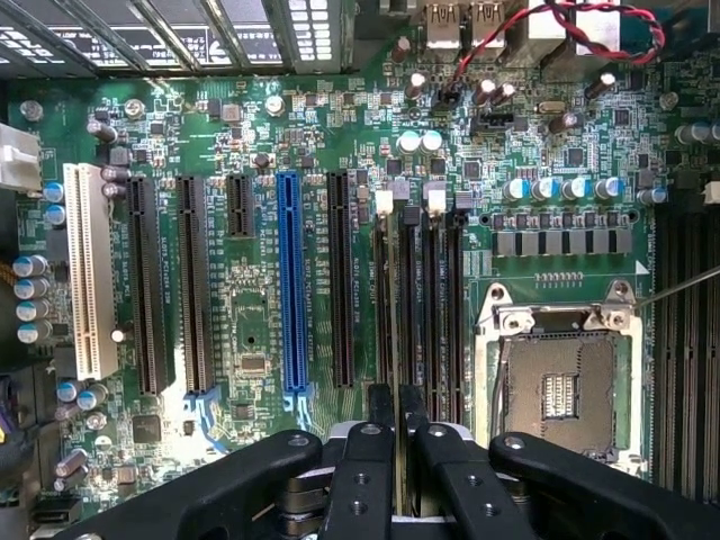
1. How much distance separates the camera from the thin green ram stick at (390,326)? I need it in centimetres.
I'd estimate 19.2 cm.
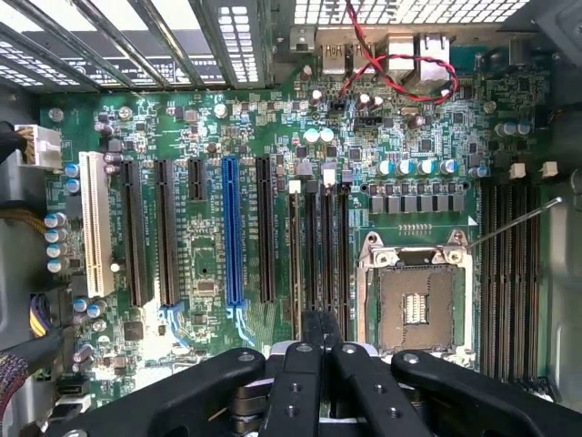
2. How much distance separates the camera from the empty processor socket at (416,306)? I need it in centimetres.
I'd estimate 23.4 cm.
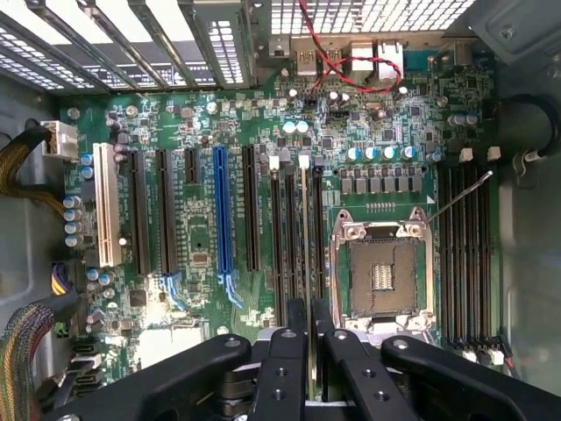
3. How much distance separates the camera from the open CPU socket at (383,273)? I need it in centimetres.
I'd estimate 25.9 cm.
